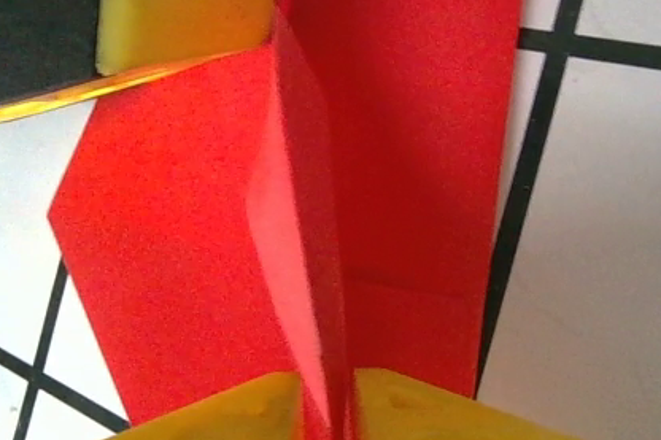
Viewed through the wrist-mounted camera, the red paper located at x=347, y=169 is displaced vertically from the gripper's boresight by 0.018 m up.
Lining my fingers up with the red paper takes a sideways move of 0.005 m right.
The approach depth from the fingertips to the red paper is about 0.042 m.
